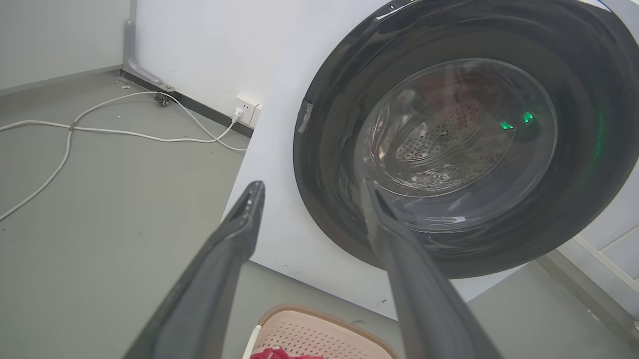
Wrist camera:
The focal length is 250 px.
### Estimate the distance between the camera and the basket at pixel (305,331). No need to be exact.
Maybe 485 millimetres.

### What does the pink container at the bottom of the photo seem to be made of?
It seems to be made of plastic.

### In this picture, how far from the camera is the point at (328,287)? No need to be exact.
Roughly 646 millimetres.

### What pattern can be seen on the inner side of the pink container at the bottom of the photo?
Rows of small holes

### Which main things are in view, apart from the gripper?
Washing machine, laundry basket, red cloth, white cable, wall socket

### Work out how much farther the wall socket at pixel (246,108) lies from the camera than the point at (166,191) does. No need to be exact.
About 344 millimetres further away.

